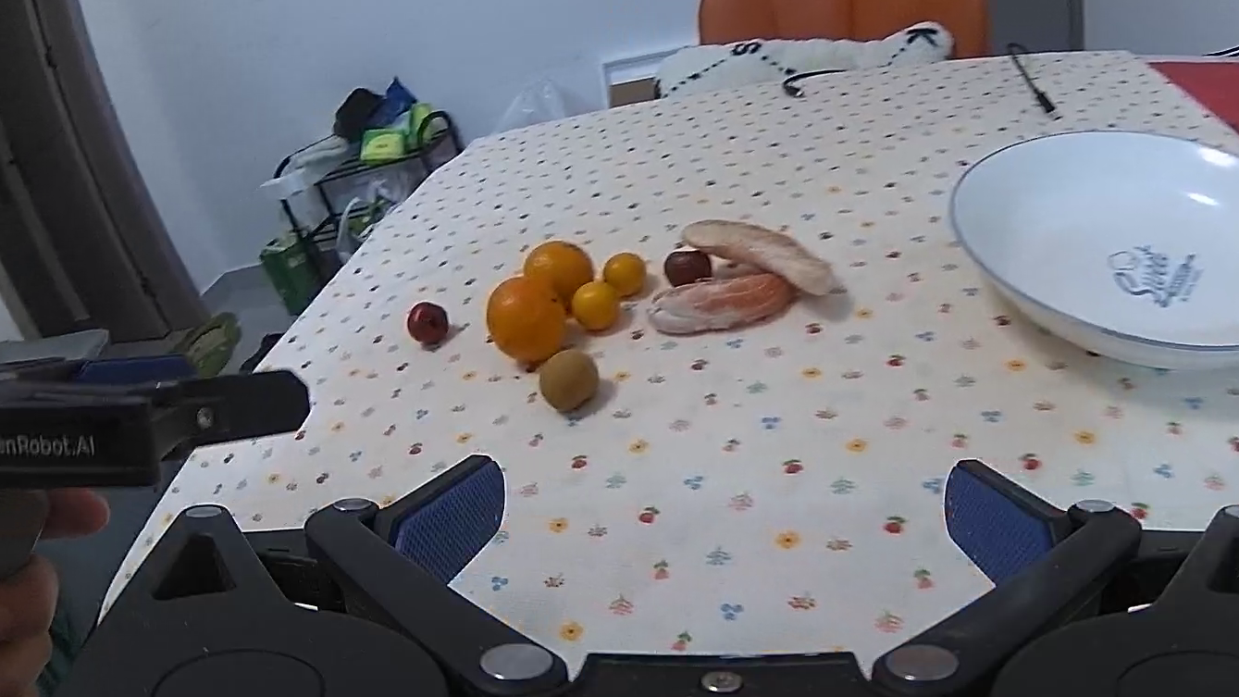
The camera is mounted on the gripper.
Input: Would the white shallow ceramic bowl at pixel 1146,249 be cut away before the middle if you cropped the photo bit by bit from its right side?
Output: yes
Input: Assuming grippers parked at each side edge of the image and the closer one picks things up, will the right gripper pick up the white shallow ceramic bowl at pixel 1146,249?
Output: yes
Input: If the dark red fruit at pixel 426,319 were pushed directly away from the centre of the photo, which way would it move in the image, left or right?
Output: left
